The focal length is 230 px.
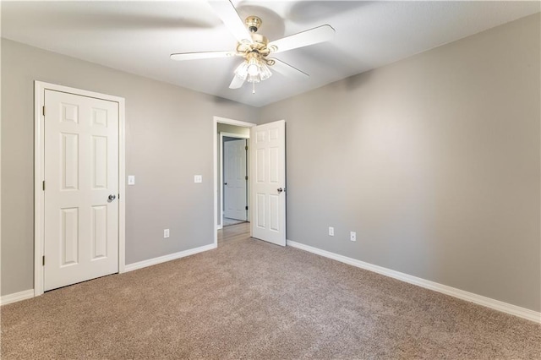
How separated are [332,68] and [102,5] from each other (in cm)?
225

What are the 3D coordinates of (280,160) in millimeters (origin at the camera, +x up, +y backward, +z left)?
(312, -3770, -159)

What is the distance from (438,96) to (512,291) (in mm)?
1829

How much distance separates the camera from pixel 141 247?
9.59 ft

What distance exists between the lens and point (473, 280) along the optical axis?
82.4 inches

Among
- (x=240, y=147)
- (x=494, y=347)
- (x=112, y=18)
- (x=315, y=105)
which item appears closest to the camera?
(x=494, y=347)

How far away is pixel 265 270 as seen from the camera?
2820mm

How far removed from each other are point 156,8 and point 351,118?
233 cm

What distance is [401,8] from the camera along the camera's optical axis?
69.1 inches

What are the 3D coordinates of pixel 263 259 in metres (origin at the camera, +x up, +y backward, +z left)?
(-1.09, -3.15, 0.10)

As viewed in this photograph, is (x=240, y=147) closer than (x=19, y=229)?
No

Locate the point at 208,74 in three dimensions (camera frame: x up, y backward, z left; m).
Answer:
(1.31, -2.86, 0.77)

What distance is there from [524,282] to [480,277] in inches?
10.5

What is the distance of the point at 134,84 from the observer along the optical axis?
9.39 feet

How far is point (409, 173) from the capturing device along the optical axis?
8.13 ft

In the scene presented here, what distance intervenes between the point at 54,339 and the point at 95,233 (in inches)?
46.2

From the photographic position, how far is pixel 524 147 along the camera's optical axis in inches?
72.9

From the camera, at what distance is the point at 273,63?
76.2 inches

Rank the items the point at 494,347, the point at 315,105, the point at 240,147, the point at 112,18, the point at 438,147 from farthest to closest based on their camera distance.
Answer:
the point at 240,147 → the point at 315,105 → the point at 438,147 → the point at 112,18 → the point at 494,347

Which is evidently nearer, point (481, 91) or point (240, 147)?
point (481, 91)

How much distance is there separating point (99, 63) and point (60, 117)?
2.42 feet

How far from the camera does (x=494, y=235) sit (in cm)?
199

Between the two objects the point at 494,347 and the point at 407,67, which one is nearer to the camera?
the point at 494,347
